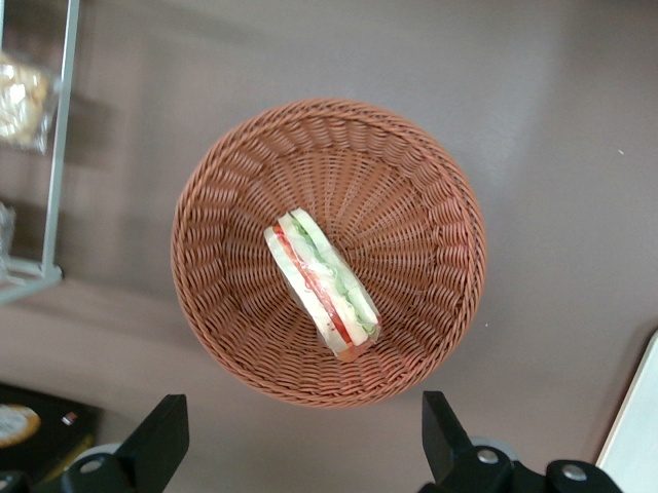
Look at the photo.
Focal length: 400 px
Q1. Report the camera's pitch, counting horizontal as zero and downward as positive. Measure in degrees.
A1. 81 deg

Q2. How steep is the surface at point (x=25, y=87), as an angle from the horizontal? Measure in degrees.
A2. 19 deg

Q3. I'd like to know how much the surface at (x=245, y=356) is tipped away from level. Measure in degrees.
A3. 60 deg

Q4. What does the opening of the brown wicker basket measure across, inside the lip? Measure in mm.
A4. 273 millimeters

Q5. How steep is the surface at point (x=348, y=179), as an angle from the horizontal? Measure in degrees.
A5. 7 deg

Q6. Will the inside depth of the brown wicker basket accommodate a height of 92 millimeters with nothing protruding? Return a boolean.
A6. False

